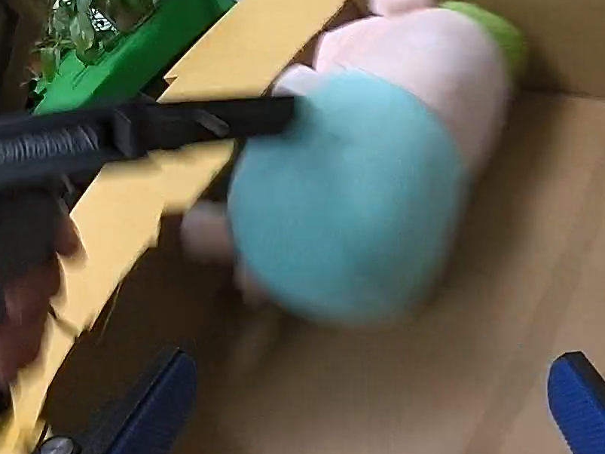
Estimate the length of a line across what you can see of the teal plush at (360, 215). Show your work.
True size ≈ 8.2 cm
Edges: (288, 129), (425, 292)
Size in the image = √((425 − 288)² + (292 − 129)²) = 213 px
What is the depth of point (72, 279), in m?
0.377
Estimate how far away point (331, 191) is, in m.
0.153
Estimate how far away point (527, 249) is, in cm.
20.1
